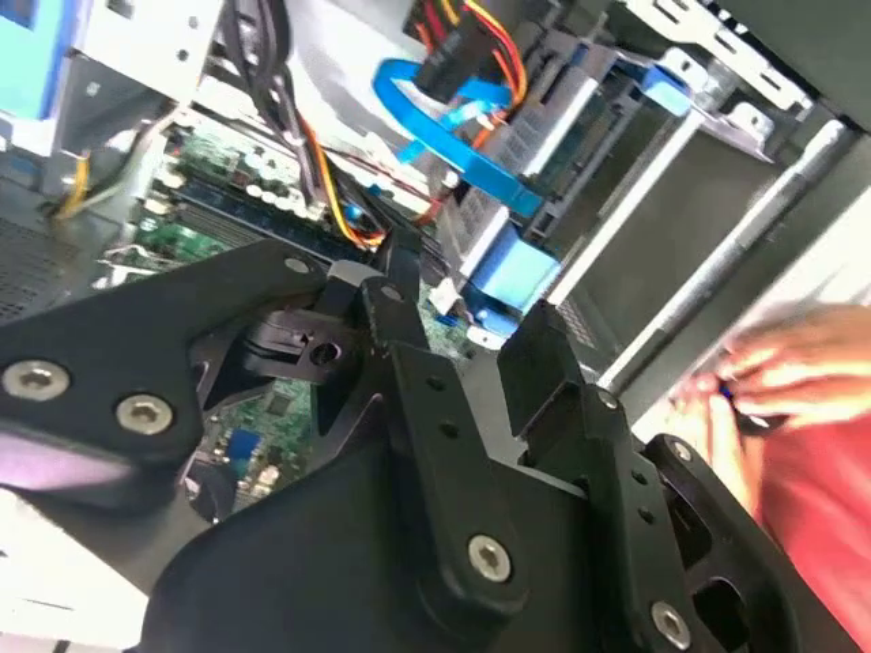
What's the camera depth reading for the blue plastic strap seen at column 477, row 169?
It's 16.7 cm away.
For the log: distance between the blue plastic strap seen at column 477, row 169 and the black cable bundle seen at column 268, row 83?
About 12.1 cm.
